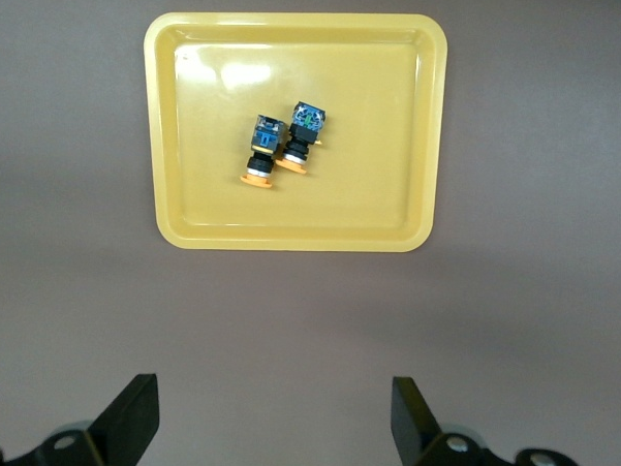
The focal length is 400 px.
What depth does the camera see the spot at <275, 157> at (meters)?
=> roughly 0.477 meters
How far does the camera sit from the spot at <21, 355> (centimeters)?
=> roughly 55.2 centimeters
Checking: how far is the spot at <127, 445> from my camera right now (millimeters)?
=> roughly 122 millimeters
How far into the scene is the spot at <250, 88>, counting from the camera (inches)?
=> roughly 18.7 inches
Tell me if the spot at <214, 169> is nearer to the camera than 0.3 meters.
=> no
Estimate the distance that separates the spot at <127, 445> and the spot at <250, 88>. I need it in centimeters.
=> roughly 42.7 centimeters
